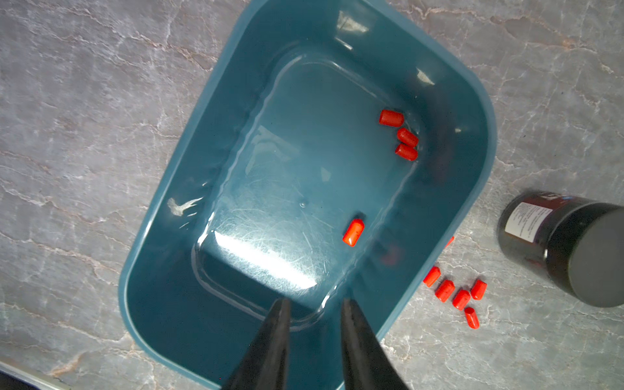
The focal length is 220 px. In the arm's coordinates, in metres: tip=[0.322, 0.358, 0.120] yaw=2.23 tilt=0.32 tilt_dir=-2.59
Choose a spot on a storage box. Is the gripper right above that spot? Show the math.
Storage box: at (158, 257)
Where the gripper would land: (310, 230)
Offset right in the picture ≈ -0.111 m
Offset up in the picture ≈ -0.006 m
Picture right, in the arm's axes = (cos(yaw), sin(yaw)) = (cos(2.23), sin(2.23)) = (-0.612, 0.790)
Picture up, in the arm's axes = (-sin(yaw), cos(yaw)) = (-0.790, -0.612)
Move = offset right × picture right + offset up × picture up = -0.111 × (-0.612, 0.790) + (-0.006) × (-0.790, -0.612) = (0.073, -0.084) m
Goal = tip + move = (0.322, 0.358) + (0.073, -0.084) = (0.395, 0.274) m
Length of the move = √(0.073² + (-0.084)²) = 0.111 m
Lined up (within 0.02 m)? 0.111 ≥ 0.02, so no
